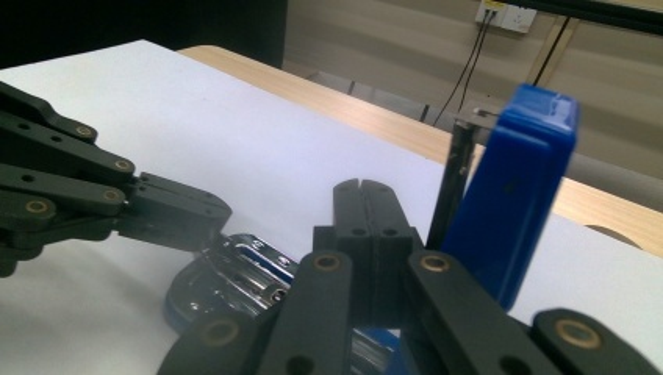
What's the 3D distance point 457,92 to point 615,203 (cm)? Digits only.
103.9
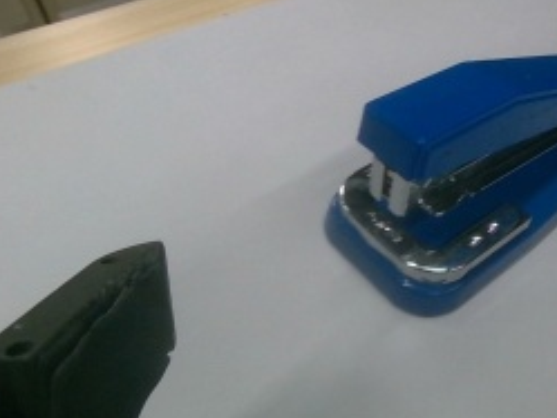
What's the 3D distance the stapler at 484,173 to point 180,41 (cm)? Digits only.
18.6
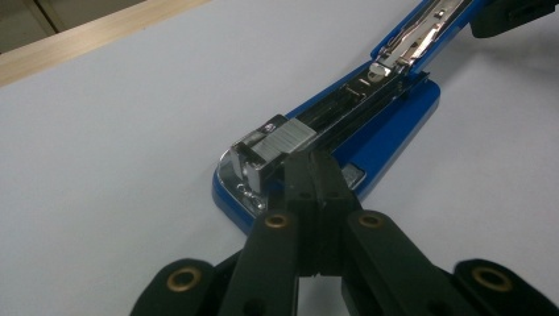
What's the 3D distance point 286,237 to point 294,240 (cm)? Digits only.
0.2
